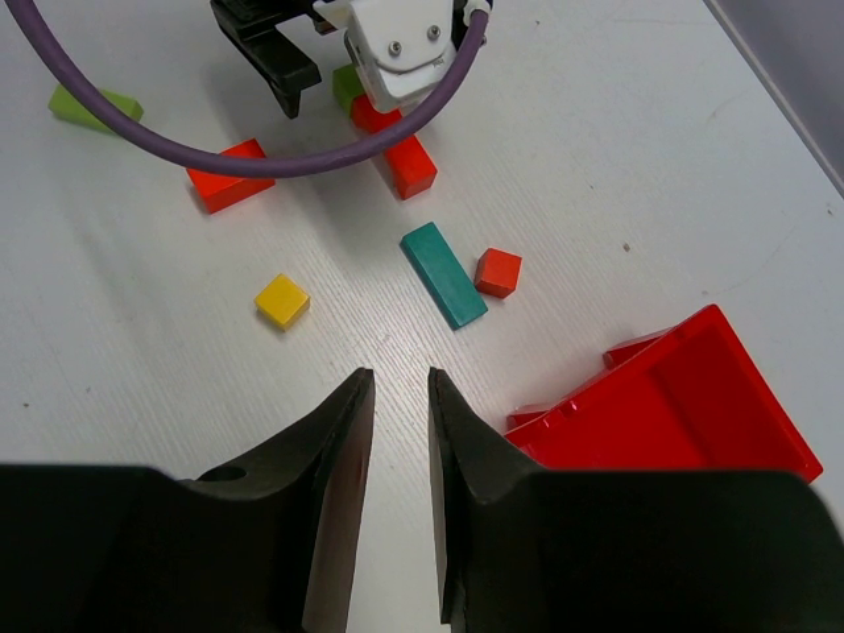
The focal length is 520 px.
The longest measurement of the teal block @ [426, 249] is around 3 inches.
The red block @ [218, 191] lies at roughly 13 inches from the camera.
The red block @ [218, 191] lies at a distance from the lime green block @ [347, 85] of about 5 inches.
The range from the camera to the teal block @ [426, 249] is 14 inches.
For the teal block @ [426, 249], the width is 1 inch.
